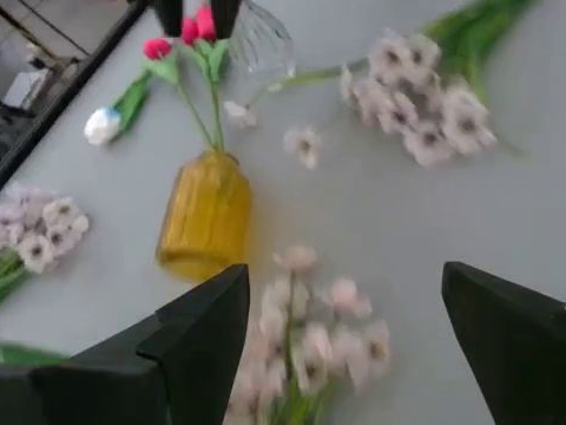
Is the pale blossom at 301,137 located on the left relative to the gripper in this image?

Yes

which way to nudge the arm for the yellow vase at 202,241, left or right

left

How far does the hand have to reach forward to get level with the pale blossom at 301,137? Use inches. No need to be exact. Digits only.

7

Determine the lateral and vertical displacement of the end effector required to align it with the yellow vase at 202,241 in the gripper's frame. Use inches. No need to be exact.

left 3; down 2

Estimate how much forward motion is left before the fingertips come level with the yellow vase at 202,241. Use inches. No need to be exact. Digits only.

5

